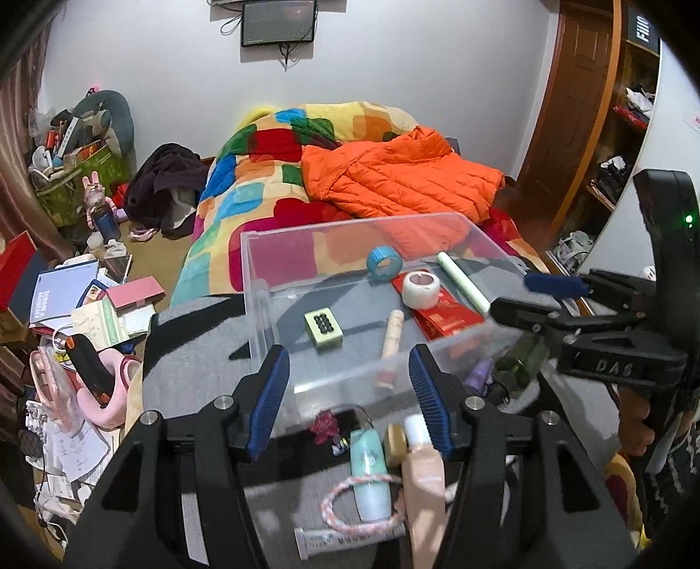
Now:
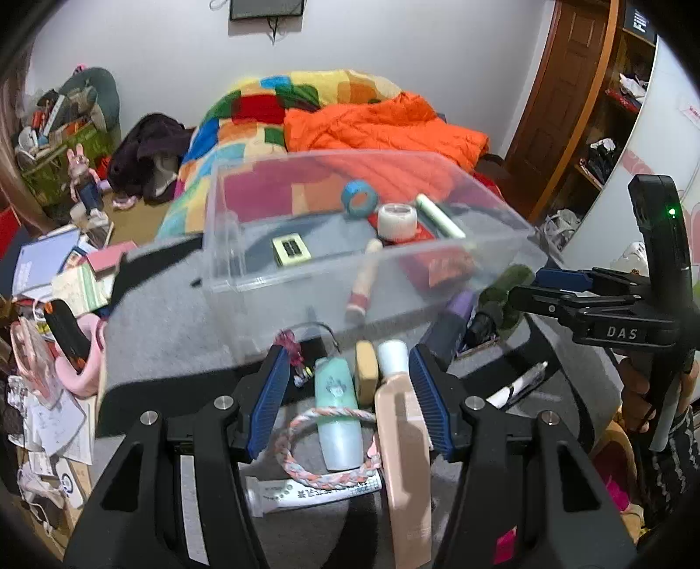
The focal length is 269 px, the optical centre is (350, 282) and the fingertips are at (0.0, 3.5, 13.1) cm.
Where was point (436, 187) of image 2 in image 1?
[456, 241]
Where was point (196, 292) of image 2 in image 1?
[234, 365]
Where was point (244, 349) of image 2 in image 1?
[286, 423]
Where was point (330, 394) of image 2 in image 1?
[364, 463]
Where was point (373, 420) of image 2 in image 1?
[400, 482]
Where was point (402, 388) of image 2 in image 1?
[425, 456]
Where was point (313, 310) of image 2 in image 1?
[348, 392]
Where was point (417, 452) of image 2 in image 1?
[435, 504]
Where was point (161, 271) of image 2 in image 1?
[195, 337]
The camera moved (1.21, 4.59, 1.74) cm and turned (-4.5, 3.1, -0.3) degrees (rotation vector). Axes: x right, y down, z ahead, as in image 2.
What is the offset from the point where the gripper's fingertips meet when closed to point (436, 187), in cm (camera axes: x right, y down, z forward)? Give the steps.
Same point in image 1: (456, 241)
Lens distortion: too large to triangulate
Depth by eye: about 30.7 cm
Right of the camera: about 10.7 cm
Down from the camera: about -11.9 cm
From the fingertips = (right, down, depth) - fingertips = (10.7, -11.9, 30.7) - (0.0, 3.5, 13.1) = (10.7, -15.4, 17.6) cm
Between the fingers? no
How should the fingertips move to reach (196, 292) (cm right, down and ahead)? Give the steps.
Same point in image 1: (234, 365)
Lens distortion: too large to triangulate
Depth by eye: about 18.7 cm
Right of the camera: about -12.1 cm
Down from the camera: about 0.7 cm
From the fingertips = (right, down, depth) - fingertips = (-12.1, 0.7, 18.7) - (0.0, 3.5, 13.1) = (-12.1, -2.8, 5.6) cm
Between the fingers? no
